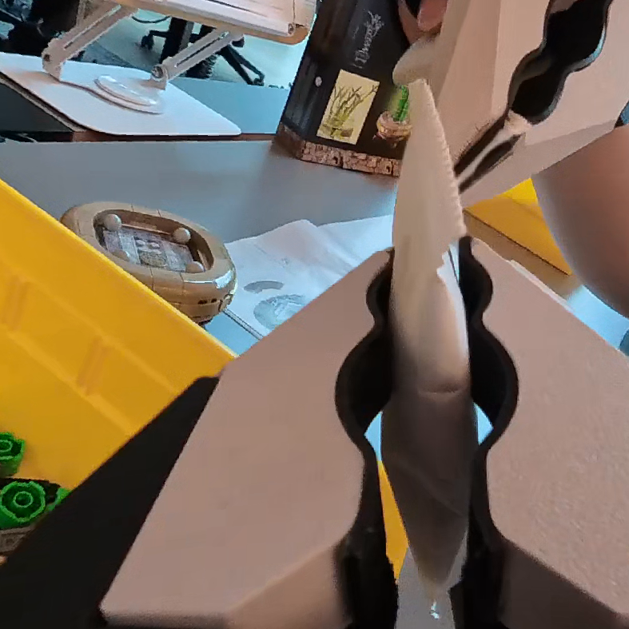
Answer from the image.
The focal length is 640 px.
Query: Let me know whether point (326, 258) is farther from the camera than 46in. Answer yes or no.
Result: No.
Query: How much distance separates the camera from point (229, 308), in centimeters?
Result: Roughly 46.9cm.
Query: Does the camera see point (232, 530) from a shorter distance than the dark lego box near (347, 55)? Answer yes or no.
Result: Yes.
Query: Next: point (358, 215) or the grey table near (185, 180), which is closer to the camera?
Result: The grey table near (185, 180).
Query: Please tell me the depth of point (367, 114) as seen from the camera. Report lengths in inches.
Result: Roughly 32.4in.
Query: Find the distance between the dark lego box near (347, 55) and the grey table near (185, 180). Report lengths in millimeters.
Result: Roughly 271mm.
